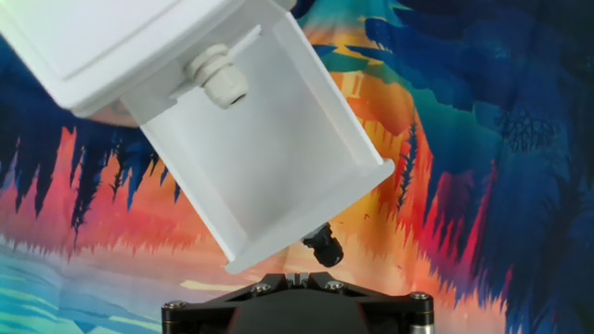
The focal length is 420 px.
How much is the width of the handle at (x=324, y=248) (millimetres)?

approx. 23 mm

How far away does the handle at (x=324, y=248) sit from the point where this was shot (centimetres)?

approx. 36.7 cm

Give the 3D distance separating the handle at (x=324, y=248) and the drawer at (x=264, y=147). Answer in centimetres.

approx. 12.6 cm

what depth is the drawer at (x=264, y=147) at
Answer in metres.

approx. 0.432 m

